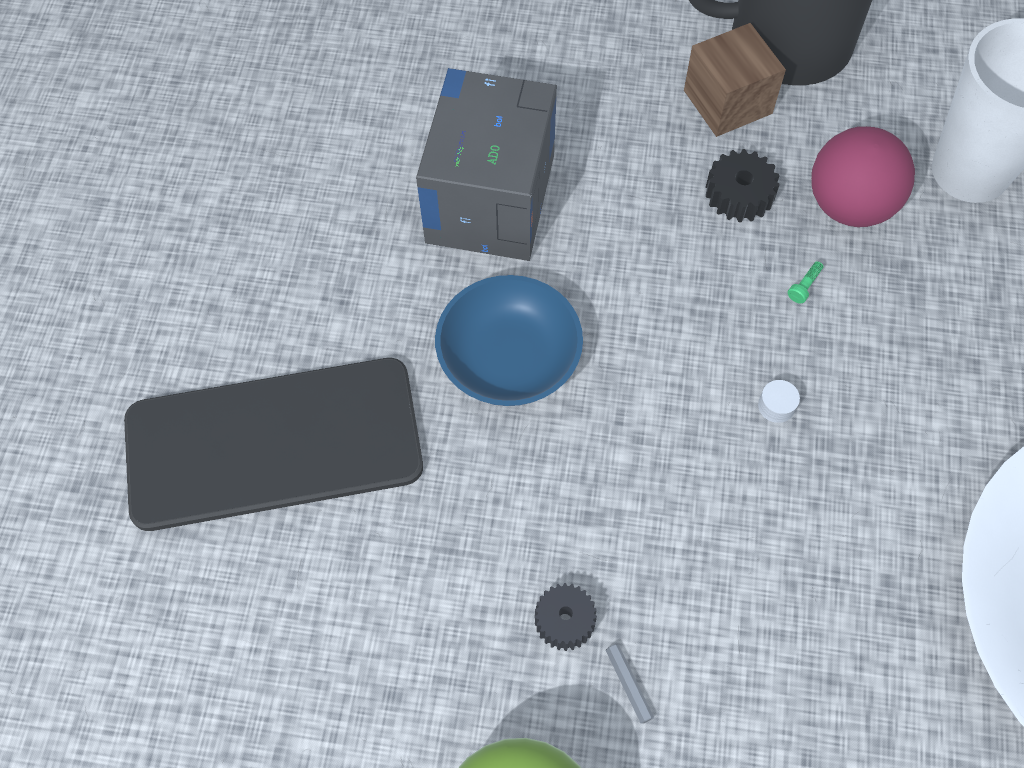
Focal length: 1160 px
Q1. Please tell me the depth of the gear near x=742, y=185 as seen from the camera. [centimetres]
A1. 67.9 cm

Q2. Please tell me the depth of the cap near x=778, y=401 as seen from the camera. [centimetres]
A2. 62.2 cm

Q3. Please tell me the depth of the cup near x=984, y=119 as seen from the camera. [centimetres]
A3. 62.4 cm

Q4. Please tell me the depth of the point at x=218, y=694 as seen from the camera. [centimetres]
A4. 56.9 cm

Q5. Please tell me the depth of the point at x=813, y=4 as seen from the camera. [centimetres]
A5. 66.9 cm

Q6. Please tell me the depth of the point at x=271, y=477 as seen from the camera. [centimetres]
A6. 60.9 cm

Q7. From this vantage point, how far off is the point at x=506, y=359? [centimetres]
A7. 64.3 cm

